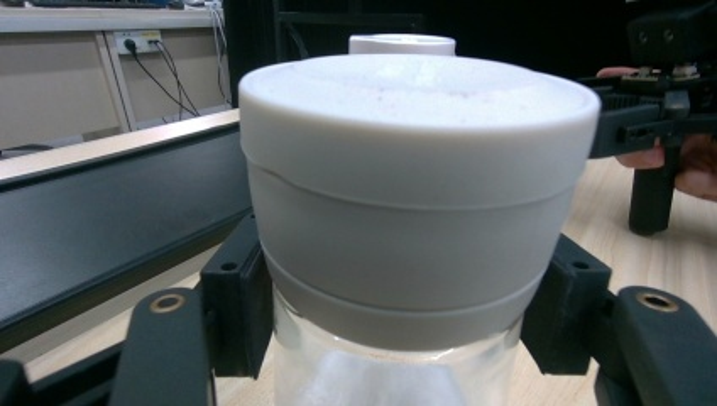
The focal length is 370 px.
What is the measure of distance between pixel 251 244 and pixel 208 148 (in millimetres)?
346

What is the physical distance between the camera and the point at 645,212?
26.7 centimetres

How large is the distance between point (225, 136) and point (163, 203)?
162 millimetres

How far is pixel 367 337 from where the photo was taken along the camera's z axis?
61 mm

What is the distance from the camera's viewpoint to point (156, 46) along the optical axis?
145.9 cm

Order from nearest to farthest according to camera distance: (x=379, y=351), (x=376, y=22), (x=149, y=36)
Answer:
(x=379, y=351), (x=376, y=22), (x=149, y=36)

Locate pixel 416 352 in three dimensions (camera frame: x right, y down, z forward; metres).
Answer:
(0.010, 0.025, 0.062)

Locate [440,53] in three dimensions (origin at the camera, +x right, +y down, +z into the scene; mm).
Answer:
(49, -90, 219)

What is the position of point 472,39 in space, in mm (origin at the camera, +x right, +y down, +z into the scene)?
(336, -483, 1079)

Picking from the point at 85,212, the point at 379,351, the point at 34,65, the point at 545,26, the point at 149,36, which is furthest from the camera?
the point at 149,36

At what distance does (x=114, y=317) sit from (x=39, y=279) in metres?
0.062

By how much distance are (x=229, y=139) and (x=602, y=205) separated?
37.7 cm

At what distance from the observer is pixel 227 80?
5.703ft

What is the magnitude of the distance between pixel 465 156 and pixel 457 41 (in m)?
1.201

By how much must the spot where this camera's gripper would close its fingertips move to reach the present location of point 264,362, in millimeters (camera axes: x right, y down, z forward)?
(-52, 65, 53)

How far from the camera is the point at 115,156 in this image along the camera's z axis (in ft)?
1.178

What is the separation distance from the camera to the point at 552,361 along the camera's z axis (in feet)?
0.258

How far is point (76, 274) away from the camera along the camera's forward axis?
21.2 centimetres

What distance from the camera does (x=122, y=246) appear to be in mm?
236

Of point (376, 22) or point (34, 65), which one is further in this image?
point (34, 65)

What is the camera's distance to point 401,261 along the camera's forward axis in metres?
0.053

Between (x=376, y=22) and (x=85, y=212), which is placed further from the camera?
(x=376, y=22)

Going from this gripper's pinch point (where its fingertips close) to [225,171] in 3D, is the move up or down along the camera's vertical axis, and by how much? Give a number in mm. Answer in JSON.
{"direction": "up", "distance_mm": 37}

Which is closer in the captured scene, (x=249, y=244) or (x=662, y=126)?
(x=249, y=244)

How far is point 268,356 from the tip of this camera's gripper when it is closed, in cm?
9.9

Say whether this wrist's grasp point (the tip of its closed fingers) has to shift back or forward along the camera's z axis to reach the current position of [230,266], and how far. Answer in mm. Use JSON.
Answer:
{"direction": "back", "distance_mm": 38}

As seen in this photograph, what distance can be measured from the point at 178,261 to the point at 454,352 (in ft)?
0.696
